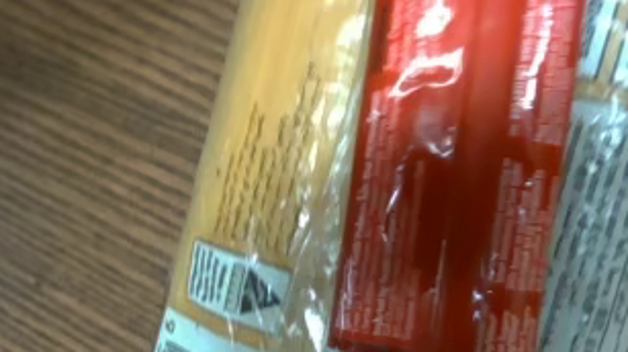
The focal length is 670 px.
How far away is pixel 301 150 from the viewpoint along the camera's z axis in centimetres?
10.9

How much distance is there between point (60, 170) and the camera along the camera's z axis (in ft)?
0.53

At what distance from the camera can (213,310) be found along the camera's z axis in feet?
0.37

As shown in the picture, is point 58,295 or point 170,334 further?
point 58,295

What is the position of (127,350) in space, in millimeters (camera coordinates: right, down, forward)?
(-43, 41, 150)

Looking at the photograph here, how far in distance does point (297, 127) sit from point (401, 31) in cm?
2.4

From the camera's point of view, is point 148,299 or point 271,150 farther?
point 148,299

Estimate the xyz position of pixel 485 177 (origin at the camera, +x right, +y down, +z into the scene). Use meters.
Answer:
(0.024, 0.000, 0.092)

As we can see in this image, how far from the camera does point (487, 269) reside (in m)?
0.09

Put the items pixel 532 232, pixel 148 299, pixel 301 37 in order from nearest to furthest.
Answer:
pixel 532 232 → pixel 301 37 → pixel 148 299

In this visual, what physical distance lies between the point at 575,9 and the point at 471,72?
1.7 centimetres

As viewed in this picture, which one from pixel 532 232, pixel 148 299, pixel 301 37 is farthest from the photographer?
pixel 148 299

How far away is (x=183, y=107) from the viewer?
0.15 meters

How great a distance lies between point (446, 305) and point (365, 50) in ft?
0.14

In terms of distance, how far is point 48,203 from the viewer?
0.528ft

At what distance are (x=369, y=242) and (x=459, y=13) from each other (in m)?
0.03

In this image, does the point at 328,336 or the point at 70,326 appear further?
the point at 70,326

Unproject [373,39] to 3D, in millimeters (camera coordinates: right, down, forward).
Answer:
(9, -20, 101)

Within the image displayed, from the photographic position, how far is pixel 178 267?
0.12m

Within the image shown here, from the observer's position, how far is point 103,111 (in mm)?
159

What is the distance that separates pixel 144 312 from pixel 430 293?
0.08 metres

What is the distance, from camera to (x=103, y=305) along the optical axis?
0.15m
